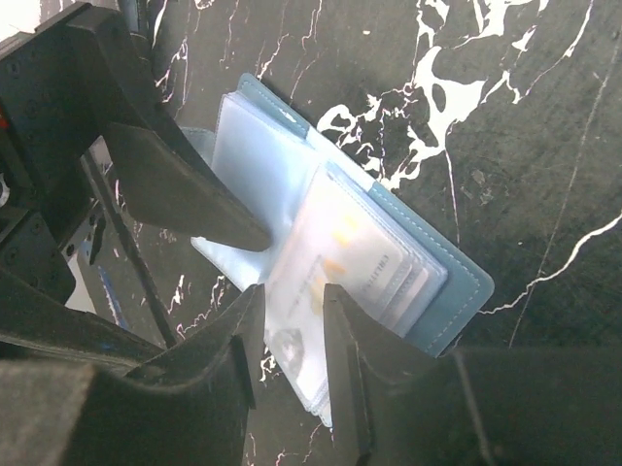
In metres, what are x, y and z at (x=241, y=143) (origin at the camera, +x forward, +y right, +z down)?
(0.210, -0.035, -0.045)

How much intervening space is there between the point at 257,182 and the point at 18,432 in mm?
182

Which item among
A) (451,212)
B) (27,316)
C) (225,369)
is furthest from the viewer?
(451,212)

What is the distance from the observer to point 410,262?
14.3 cm

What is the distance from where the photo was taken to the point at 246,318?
10.4cm

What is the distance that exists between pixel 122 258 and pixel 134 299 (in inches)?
1.66

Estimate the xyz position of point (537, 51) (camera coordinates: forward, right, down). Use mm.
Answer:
(120, 64, -51)

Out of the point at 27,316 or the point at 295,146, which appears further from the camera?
the point at 295,146

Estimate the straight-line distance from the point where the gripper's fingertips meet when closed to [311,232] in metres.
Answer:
0.035

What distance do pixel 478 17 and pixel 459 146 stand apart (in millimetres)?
39

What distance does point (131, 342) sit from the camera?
13.9 cm

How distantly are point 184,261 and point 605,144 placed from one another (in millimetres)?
253

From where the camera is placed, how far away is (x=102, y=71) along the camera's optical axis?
158 mm

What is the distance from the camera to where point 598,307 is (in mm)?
114

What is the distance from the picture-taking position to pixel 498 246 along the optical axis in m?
0.132

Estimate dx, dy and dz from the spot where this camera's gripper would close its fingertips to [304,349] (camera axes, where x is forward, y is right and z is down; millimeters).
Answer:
(36, 3, 31)

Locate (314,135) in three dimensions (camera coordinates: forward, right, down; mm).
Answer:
(184, 1, -42)

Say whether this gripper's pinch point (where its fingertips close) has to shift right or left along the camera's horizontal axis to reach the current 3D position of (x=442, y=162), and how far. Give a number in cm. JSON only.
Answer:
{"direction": "right", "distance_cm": 5.1}

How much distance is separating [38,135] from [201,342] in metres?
0.112

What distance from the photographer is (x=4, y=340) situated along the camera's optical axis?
0.364 feet

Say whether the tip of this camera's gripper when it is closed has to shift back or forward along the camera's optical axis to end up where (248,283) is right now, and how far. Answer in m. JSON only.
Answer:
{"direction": "forward", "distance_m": 0.075}

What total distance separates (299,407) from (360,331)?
136mm

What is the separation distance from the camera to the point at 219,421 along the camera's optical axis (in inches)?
2.54

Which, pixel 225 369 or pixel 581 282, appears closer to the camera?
pixel 225 369

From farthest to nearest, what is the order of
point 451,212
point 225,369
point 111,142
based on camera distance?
1. point 111,142
2. point 451,212
3. point 225,369

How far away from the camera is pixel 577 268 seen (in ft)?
0.384

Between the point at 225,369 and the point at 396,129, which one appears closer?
the point at 225,369
